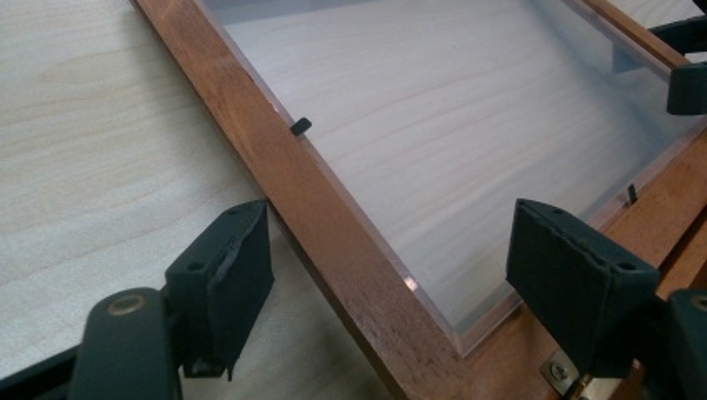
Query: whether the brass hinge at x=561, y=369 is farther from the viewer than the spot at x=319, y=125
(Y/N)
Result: N
